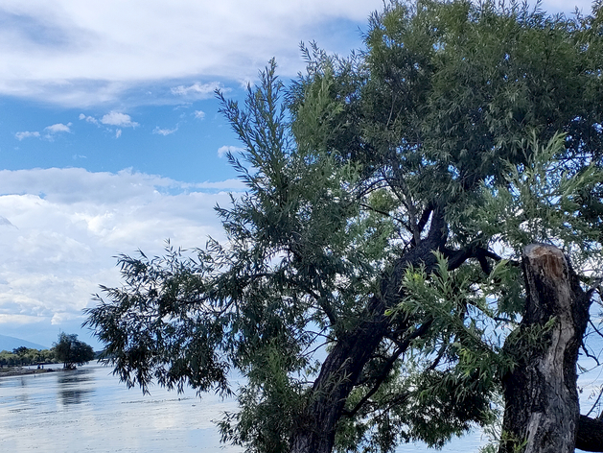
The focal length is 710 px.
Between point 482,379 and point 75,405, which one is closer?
point 482,379

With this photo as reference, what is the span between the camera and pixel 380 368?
37.8 feet

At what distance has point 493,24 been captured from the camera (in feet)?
39.4

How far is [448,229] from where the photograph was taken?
440 inches

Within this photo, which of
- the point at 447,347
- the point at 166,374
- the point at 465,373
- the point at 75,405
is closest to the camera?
the point at 465,373

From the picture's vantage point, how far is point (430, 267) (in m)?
10.9

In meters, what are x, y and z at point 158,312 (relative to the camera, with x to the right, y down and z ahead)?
(-2.08, 1.25, 10.20)

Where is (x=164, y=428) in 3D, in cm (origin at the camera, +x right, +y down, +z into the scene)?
(-665, 981, 3385)

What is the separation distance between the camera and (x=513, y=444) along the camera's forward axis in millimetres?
7368

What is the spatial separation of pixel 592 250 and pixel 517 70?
3.34 metres

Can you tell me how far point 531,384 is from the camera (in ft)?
24.5

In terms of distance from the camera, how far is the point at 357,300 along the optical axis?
10.1 m

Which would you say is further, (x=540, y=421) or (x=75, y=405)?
(x=75, y=405)

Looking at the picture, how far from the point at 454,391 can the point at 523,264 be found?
14.3ft

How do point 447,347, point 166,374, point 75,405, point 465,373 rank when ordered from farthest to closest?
1. point 75,405
2. point 166,374
3. point 447,347
4. point 465,373

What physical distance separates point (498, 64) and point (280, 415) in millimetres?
6082

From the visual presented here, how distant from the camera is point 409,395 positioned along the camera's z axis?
504 inches

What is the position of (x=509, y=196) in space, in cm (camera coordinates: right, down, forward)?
(240, -34, 848)

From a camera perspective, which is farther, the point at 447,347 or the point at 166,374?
the point at 166,374

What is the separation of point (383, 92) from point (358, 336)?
4424mm

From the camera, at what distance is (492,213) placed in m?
8.48

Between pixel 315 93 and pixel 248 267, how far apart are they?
3.43 metres

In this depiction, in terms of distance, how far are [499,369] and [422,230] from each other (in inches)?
186
